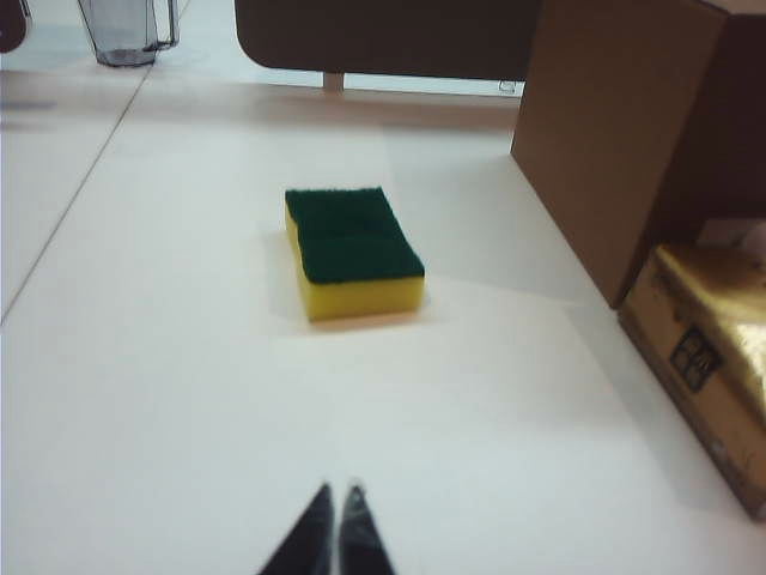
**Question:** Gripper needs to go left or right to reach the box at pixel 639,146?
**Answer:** Right.

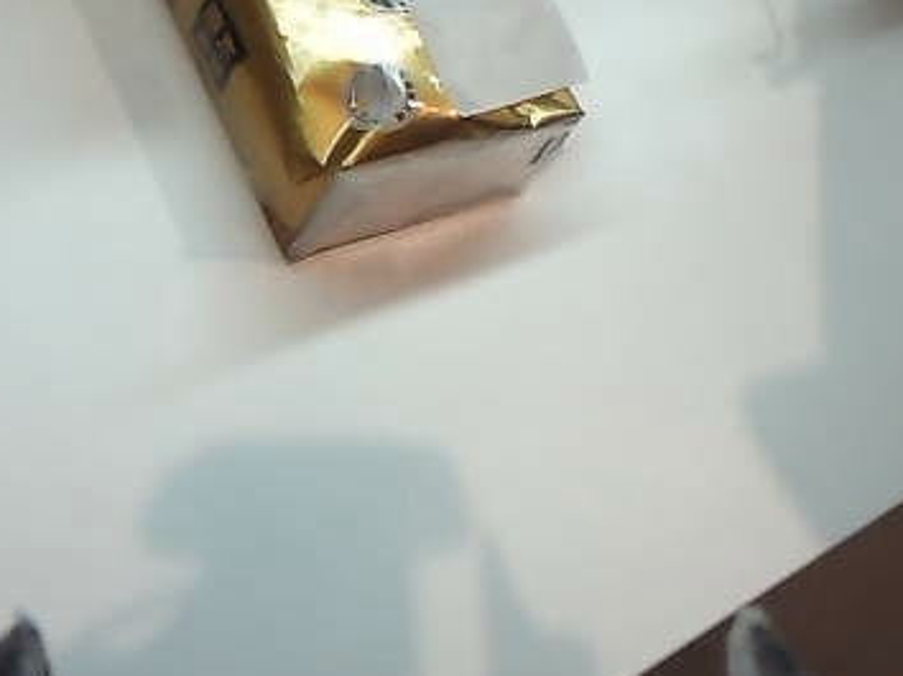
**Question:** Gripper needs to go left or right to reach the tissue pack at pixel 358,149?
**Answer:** Left.

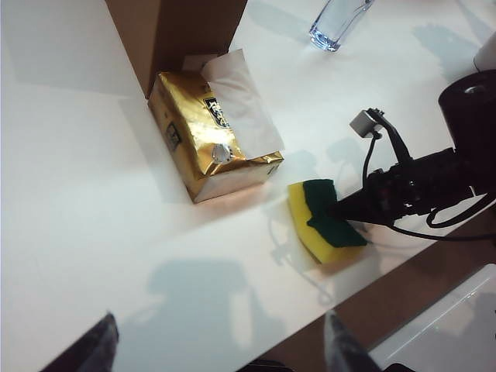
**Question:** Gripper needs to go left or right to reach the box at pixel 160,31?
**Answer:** Left.

